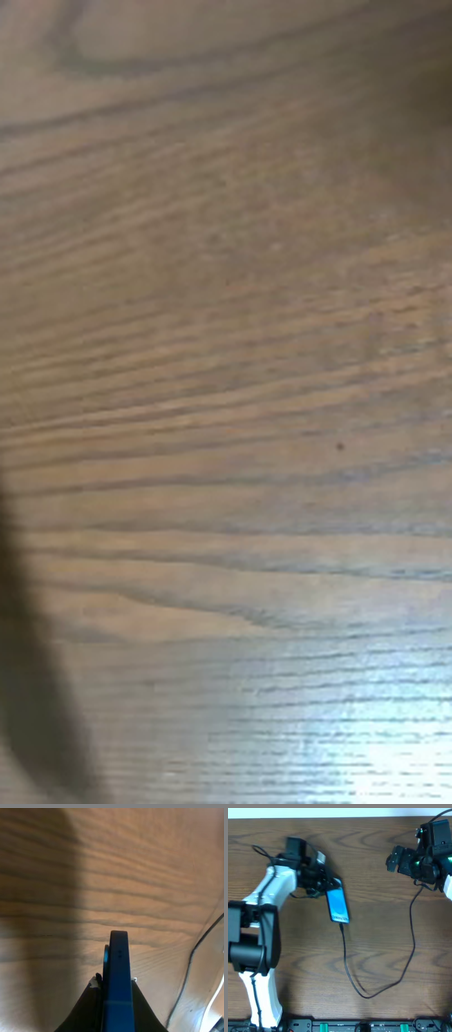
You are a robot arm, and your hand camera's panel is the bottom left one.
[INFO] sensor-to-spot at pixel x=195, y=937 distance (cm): 31.1
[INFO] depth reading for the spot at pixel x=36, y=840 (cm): 10.4
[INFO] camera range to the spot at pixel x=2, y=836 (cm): 9.3
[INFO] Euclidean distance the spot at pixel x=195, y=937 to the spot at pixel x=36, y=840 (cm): 27.6
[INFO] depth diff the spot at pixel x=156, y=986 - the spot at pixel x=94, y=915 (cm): 12.2
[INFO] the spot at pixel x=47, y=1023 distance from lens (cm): 15.3
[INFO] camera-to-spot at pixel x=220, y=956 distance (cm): 46.5
